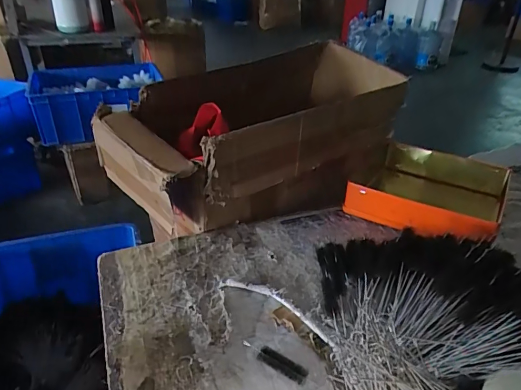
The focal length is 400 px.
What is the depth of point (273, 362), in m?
0.46
